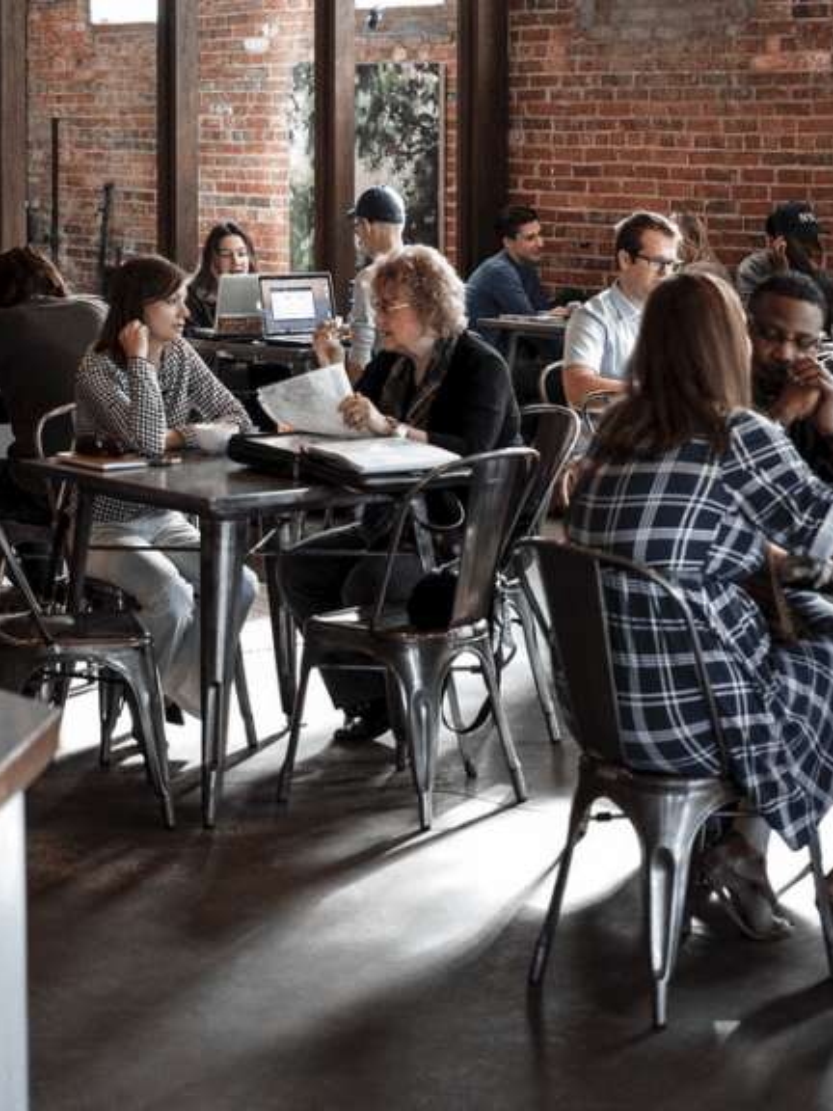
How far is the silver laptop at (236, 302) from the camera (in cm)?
868.0
